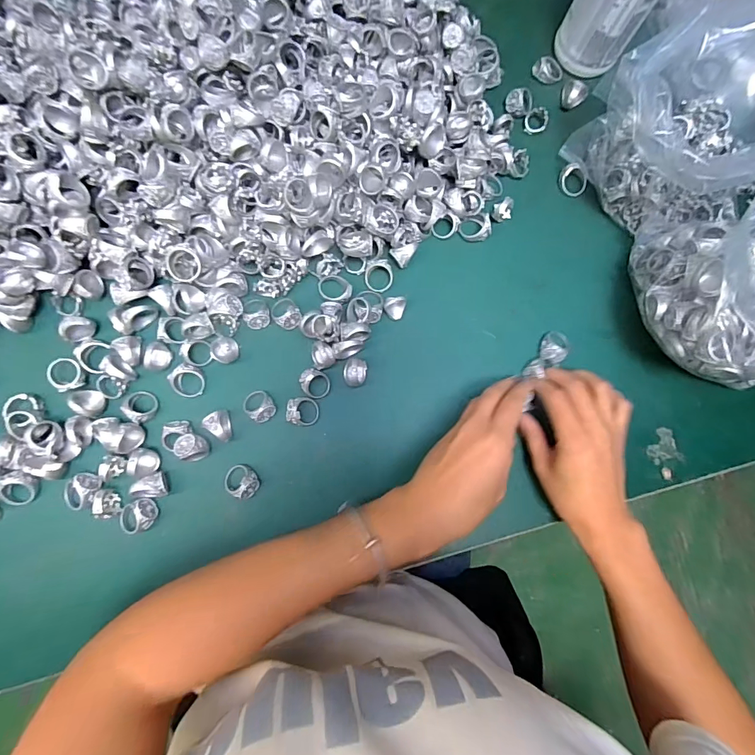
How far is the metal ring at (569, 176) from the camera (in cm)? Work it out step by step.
Opposite edges: (573, 162), (573, 198)
Physical span ≈ 3.5 cm
Span in the image = 198 - 162 = 36 px
Focal length ≈ 420 px
Depth = focal length × physical span / span in the image = 420 × 3.5 / 36 = 40.8 cm
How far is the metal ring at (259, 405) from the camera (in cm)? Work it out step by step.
Opposite edges: (248, 395), (271, 418)
Physical span ≈ 2.8 cm
Span in the image = √((271 - 248)² + (418 - 395)²) = 33 px
Depth = focal length × physical span / span in the image = 420 × 2.8 / 33 = 35.6 cm
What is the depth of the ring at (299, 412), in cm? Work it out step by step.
Opposite edges: (285, 411), (319, 411)
Physical span ≈ 2.9 cm
Span in the image = 319 - 285 = 34 px
Depth = focal length × physical span / span in the image = 420 × 2.9 / 34 = 35.8 cm
